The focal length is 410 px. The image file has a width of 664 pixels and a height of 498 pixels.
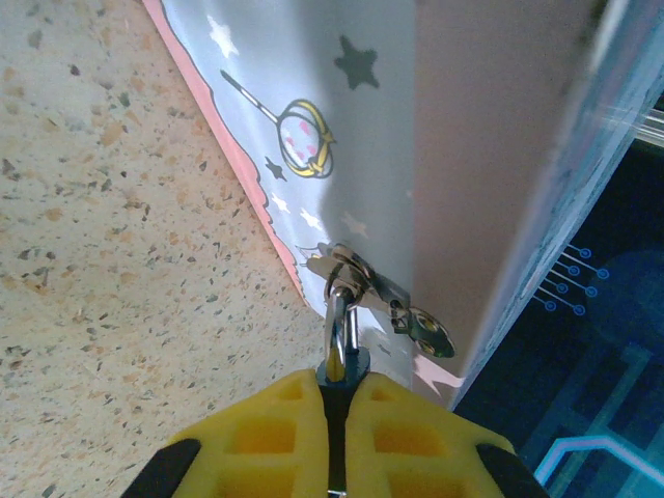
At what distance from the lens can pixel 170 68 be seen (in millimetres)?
84

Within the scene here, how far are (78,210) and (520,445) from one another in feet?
2.39

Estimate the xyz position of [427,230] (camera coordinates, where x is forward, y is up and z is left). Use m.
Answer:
(0.068, 0.003, -0.016)

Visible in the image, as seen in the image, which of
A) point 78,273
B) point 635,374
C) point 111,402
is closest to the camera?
point 78,273

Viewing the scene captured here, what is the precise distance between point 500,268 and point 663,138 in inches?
33.75

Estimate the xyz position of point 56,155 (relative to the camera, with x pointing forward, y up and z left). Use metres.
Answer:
(0.076, 0.018, 0.052)

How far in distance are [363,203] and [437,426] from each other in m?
0.04

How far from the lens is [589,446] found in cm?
60.6

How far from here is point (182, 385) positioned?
145 millimetres

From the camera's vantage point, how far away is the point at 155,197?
0.10 meters

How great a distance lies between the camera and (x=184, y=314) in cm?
12.6

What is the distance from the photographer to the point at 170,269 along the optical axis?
112mm

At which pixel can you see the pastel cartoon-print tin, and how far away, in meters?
(342, 123), 0.062 meters

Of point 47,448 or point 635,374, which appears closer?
point 47,448

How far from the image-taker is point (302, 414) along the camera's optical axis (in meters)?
0.07

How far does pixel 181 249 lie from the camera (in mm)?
111

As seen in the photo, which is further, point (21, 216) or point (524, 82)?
point (21, 216)

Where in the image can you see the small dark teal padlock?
[342,369]

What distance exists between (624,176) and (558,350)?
334 millimetres
